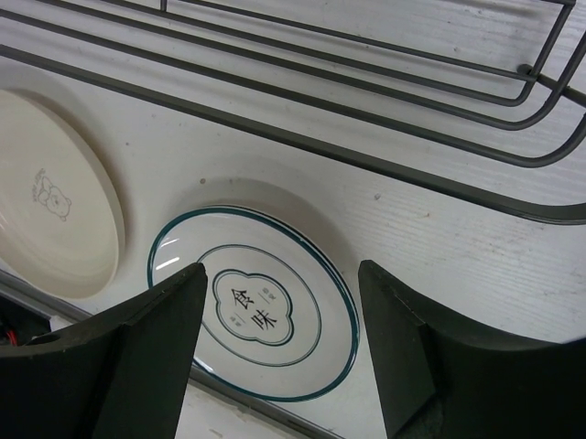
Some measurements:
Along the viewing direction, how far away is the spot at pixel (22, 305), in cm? Approximately 43.9 centimetres.
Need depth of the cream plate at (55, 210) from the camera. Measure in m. Approximately 0.341 metres.
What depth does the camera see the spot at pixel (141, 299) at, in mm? Approximately 101 millimetres.
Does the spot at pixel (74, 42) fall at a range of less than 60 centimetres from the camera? Yes.
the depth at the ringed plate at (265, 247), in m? Approximately 0.261 metres.
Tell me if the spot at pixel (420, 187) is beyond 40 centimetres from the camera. No.
